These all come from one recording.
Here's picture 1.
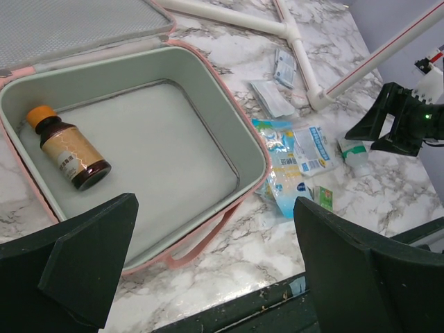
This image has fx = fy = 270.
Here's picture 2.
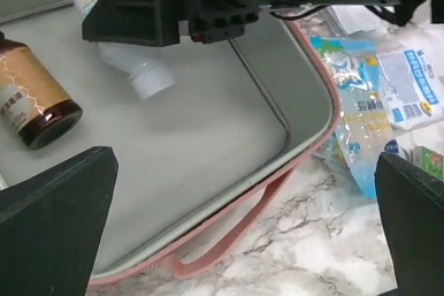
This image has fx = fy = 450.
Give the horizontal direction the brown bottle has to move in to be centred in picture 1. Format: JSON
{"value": "right"}
